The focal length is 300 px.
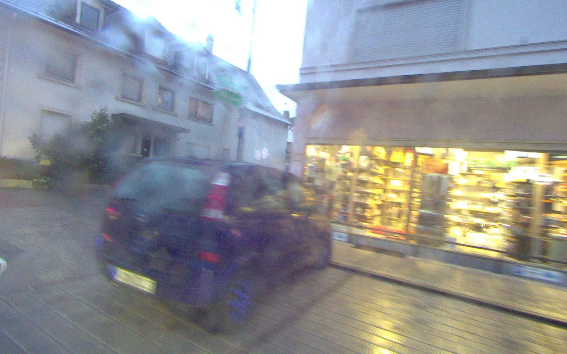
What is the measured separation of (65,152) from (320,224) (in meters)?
12.0

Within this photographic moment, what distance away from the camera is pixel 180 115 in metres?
18.2

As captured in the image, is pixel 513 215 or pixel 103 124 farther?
pixel 103 124

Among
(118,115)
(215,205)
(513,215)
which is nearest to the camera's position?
(215,205)

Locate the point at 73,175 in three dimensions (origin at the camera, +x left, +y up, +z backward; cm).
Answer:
(852, 7, -1230)

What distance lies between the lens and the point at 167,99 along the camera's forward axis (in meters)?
17.8

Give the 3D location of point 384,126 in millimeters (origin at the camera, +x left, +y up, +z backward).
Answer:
(-2476, 1181, -7325)

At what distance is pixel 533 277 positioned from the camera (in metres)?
5.63

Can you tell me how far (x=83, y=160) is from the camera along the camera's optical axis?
12.9 m

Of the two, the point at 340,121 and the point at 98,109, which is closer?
the point at 340,121

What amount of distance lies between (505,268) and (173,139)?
54.9 ft

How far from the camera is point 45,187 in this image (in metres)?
11.4

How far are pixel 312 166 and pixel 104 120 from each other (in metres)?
9.89

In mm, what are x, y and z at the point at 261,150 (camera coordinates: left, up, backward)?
(1609, 1842, -22177)

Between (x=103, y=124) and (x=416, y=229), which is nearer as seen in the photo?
(x=416, y=229)

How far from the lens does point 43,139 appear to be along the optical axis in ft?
42.9

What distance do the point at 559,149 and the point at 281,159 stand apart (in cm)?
1928

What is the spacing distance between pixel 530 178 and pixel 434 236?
2.23m

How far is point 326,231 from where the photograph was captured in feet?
16.6

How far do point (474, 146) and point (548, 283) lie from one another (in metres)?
2.83

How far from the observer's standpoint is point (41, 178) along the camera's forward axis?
11339mm

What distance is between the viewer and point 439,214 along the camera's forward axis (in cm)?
674

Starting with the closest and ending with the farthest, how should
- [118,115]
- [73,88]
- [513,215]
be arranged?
[513,215], [73,88], [118,115]
